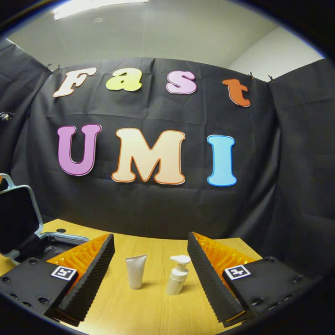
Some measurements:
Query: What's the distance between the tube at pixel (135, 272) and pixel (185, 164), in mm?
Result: 593
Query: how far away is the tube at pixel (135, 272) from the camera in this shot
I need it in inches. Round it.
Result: 11
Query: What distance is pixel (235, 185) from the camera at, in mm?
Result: 753
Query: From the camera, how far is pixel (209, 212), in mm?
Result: 722
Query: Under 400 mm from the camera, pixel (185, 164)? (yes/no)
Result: No
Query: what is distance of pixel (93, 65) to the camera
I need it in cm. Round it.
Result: 89
